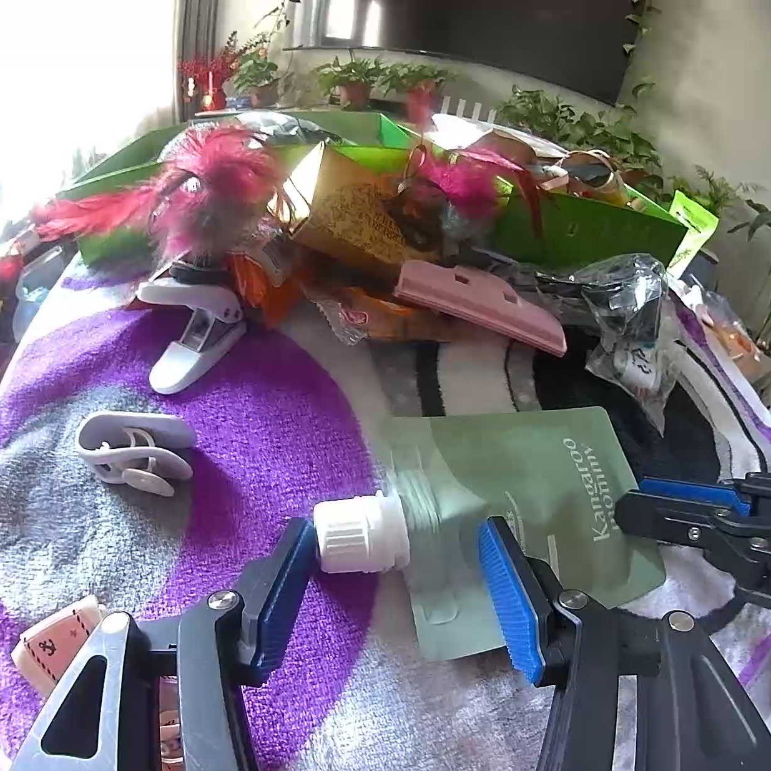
Operator: Suppose the flat green pouch is pushed on its left side, camera view. Does it slide toward the white screw cap seen at [362, 540]?
[A] no [B] yes
Robot: A
Operator: Which way, left or right in the image, would the white screw cap seen at [362, 540] be shoved if the pink clip were pushed straight into it?
[A] left [B] right
Robot: A
Operator: If they were matching objects, which would take up fewer pixels in this wrist-camera shot, the pink clip or the white screw cap seen at [362, 540]?
[A] the pink clip [B] the white screw cap
Robot: A
Operator: Would the left arm have the shorter reach to the flat green pouch, if arms stood at the photo's left and right edges?
[A] no [B] yes
Robot: A
